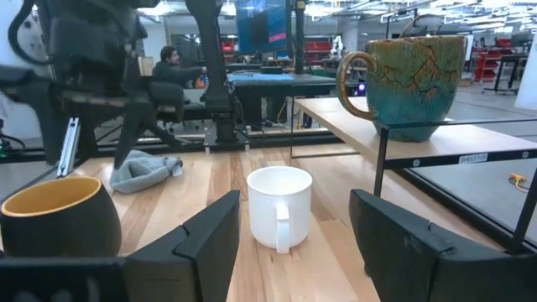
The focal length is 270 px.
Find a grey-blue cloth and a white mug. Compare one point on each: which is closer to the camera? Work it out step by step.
Grey-blue cloth: pixel (146, 169), depth: about 54.7 cm
White mug: pixel (278, 184), depth: about 40.0 cm
Comparison: 40.0 < 54.7
Closer: white mug
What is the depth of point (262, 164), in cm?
65.5
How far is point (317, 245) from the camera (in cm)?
37.7
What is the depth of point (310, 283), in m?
0.314
